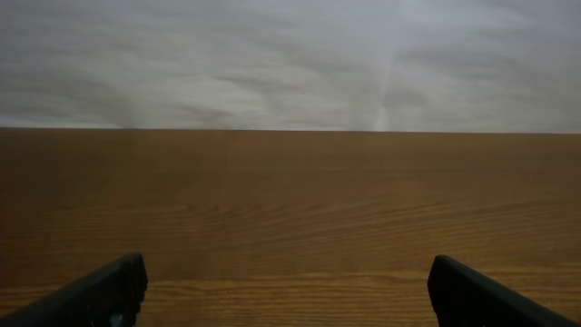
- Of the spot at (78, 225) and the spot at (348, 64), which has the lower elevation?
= spot at (78, 225)
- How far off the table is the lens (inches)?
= 10.1
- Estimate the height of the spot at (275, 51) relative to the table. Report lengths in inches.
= 6.4
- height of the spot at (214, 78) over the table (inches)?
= 4.2
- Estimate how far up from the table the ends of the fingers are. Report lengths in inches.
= 7.0
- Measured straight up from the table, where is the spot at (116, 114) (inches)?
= 1.2
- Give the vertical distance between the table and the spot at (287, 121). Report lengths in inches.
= 0.7
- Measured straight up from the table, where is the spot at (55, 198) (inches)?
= 0.0
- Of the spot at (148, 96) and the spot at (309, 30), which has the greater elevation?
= spot at (309, 30)
